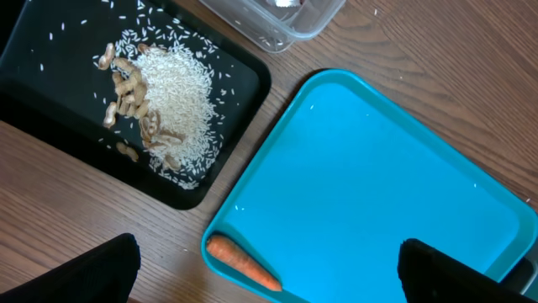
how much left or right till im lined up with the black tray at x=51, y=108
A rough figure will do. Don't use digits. Twenty-four centimetres to the left
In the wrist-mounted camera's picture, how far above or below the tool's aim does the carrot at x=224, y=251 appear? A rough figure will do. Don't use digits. Nineteen centimetres down
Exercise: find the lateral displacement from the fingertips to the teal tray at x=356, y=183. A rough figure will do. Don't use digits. Eleven centimetres to the right
